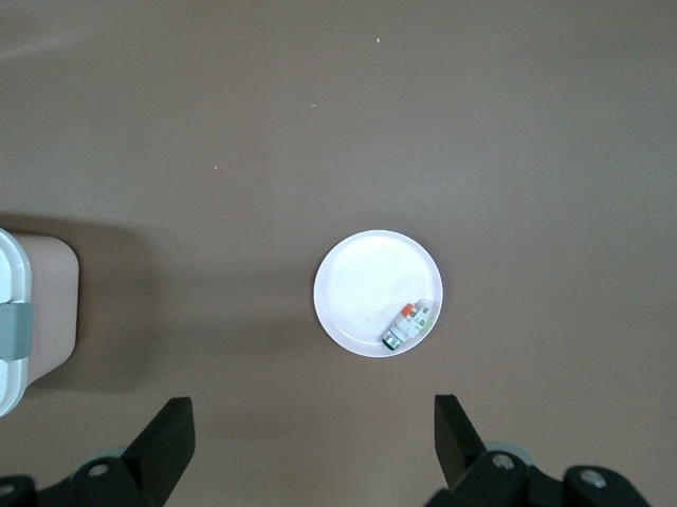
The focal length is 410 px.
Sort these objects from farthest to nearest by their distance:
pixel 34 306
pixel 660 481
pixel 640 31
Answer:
1. pixel 660 481
2. pixel 640 31
3. pixel 34 306

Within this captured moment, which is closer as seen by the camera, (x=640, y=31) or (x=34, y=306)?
(x=34, y=306)

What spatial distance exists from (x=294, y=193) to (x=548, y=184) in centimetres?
36.7

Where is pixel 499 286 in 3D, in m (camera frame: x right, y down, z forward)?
(0.234, 0.047, 0.601)

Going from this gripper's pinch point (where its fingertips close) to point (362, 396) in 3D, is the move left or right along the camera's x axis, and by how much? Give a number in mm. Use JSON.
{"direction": "right", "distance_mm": 43}

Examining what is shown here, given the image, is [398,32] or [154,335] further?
[154,335]

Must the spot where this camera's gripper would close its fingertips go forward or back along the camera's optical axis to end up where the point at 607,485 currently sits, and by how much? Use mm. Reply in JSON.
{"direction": "back", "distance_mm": 72}

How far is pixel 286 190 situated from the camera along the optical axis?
0.59 meters

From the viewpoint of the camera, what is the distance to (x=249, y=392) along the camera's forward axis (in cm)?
61.9

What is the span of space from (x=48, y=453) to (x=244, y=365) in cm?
34.3

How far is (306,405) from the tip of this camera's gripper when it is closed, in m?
0.49

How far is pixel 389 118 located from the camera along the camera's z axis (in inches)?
23.02

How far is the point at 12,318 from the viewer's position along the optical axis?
456 millimetres

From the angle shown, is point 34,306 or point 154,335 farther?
point 154,335

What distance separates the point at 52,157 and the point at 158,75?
0.653ft

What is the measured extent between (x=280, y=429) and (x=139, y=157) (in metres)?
0.46

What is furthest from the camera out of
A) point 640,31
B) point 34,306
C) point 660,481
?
point 660,481

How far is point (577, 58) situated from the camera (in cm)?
57.4

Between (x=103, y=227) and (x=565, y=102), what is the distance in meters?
0.70

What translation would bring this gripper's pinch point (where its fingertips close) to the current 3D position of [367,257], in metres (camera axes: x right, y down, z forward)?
(0.050, -0.057, 0.434)

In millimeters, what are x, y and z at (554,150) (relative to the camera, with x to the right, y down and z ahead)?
(307, -151, 584)

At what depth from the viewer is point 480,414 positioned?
0.62 meters

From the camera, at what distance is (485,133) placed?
0.58 metres

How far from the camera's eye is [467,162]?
58.8 centimetres

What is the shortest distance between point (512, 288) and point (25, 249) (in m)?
0.65

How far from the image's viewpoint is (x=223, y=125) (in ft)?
1.93

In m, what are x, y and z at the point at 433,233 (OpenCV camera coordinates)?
(0.134, -0.031, 0.597)
